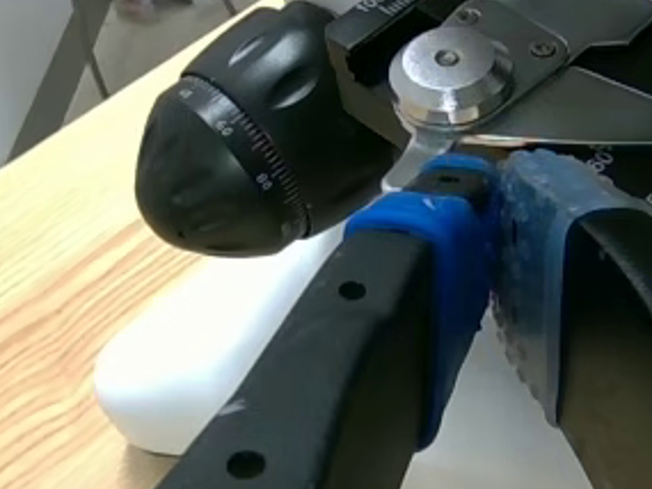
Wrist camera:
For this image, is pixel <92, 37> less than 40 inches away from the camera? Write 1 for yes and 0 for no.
0
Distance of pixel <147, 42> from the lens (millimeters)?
1592 millimeters.
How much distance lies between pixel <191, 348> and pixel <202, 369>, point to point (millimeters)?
8 millimeters.
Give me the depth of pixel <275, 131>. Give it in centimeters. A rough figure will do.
20 centimeters.
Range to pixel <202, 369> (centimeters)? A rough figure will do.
27 centimeters.
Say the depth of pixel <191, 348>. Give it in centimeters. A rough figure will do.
28 centimeters.
